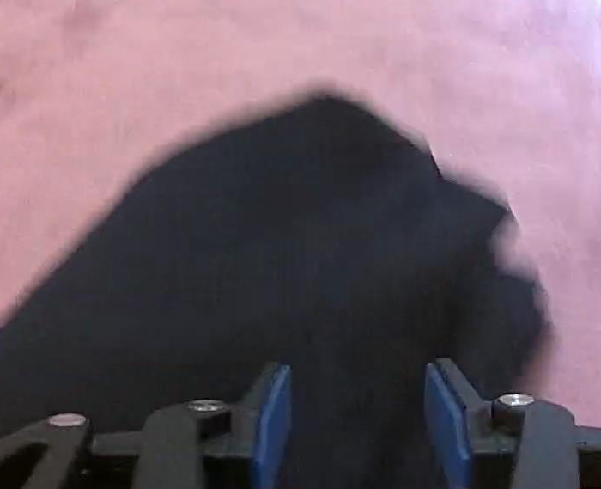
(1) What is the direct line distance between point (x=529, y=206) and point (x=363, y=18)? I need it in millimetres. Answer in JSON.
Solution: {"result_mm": 458}
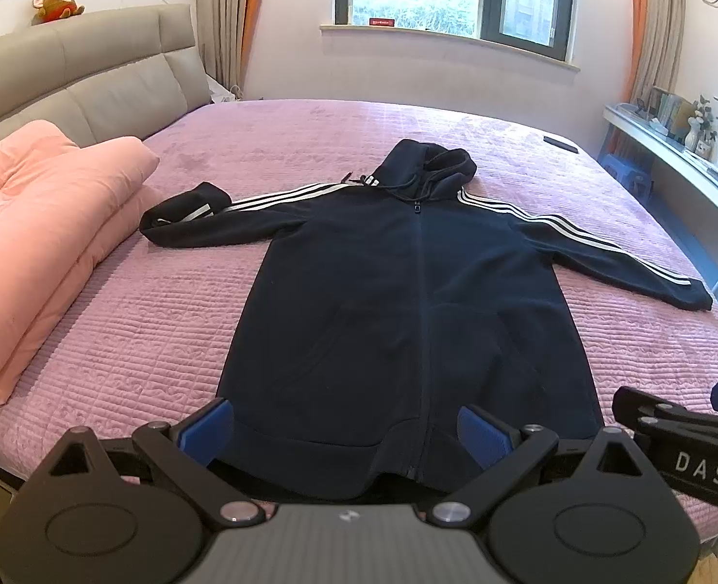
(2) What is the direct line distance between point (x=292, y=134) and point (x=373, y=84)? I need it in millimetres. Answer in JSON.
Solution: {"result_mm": 1259}
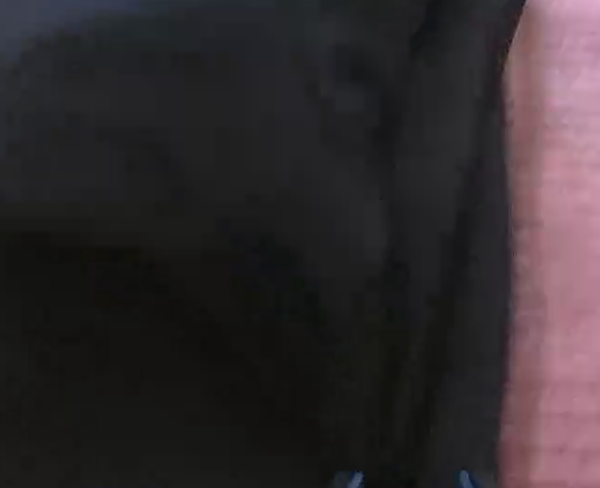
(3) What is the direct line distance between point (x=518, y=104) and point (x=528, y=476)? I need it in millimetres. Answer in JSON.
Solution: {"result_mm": 174}
